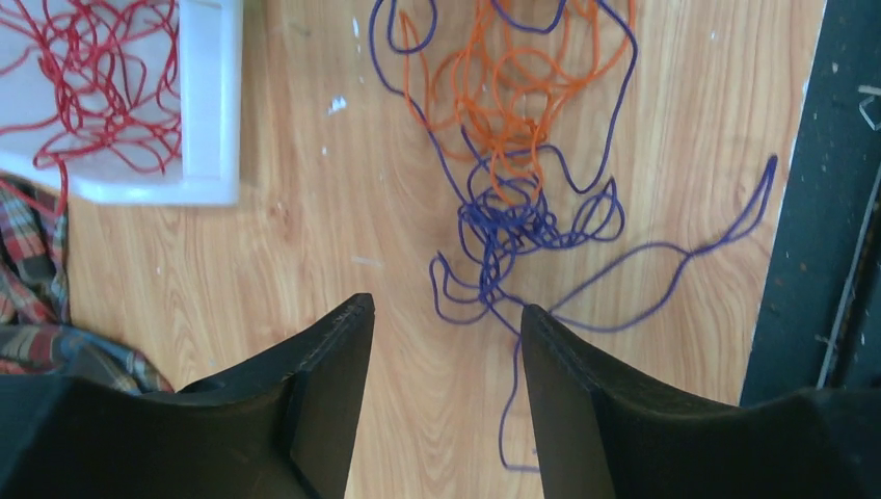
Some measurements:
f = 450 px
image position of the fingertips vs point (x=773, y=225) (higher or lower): Lower.
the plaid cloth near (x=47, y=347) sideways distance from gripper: Left by 13.4 in.
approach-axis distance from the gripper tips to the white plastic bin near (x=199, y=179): 4.3 in.
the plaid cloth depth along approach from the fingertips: 3.6 in.
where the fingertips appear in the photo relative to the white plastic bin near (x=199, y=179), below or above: Below.
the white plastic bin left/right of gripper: Left.
